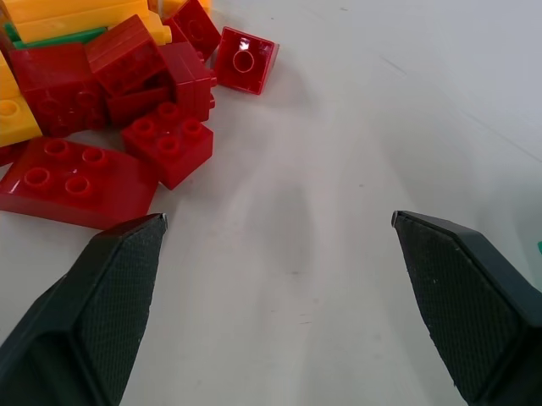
how far away is point <141, 97> from the camera in this shot
Answer in cm. Number only.

14.7

How far into the scene is point <268, 155>, counting from the camera in cm? Number only.

17.7

Checking: how far is point <320, 255> from my camera right now in cm? Number only.

15.3

